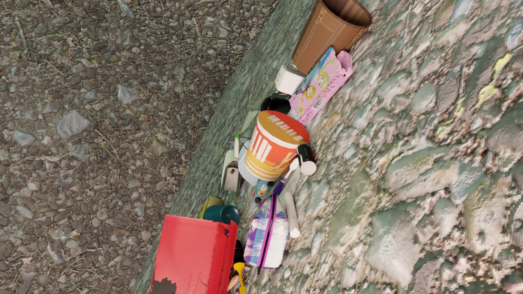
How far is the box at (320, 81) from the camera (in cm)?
86.6
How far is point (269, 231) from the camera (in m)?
0.69
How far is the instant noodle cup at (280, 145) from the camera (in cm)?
85.3
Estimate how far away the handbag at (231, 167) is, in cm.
119.5
